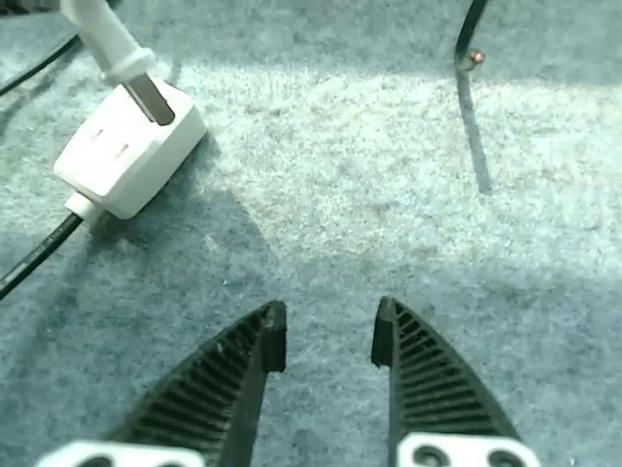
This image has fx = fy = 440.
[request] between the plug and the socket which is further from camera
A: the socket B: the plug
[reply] A
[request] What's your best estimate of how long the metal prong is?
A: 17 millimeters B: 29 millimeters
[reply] A
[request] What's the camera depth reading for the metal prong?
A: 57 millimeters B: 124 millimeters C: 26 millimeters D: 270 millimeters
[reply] B
